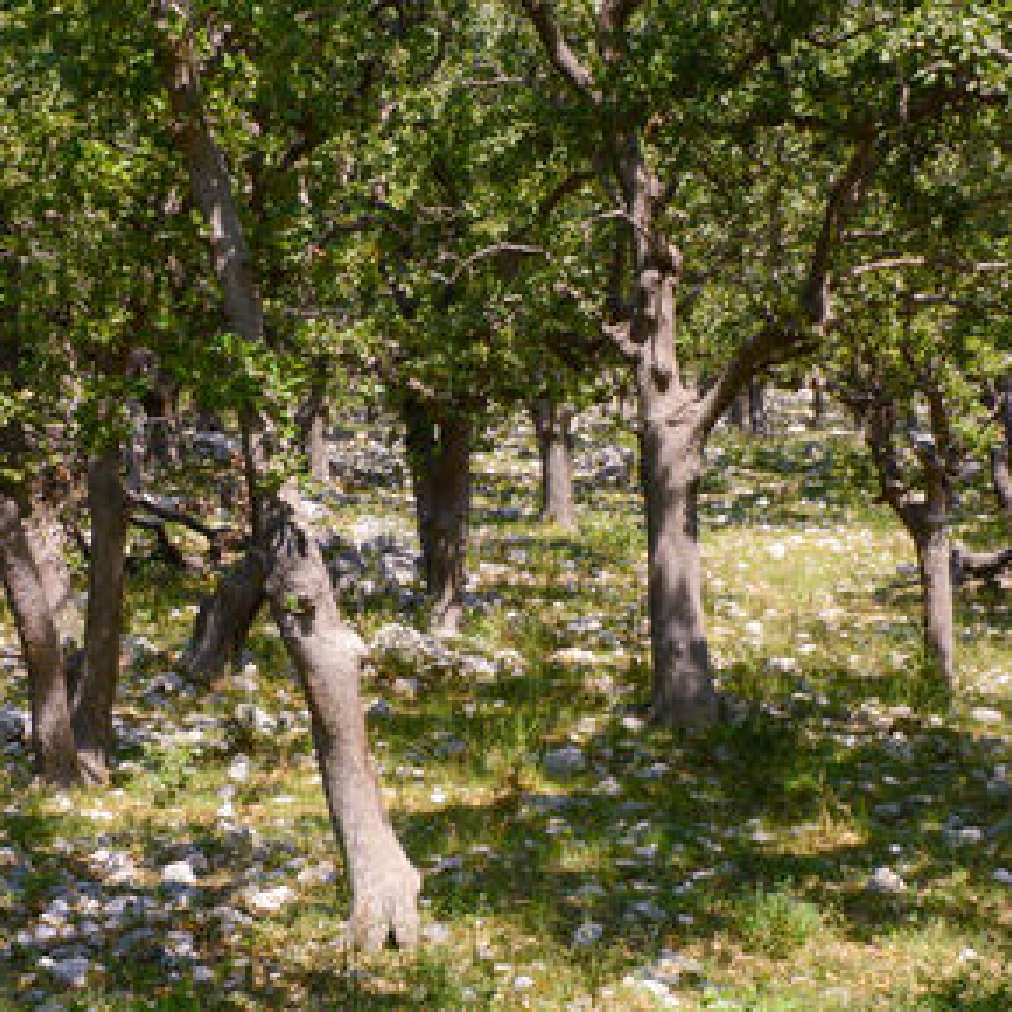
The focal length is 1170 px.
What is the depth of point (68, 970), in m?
7.605
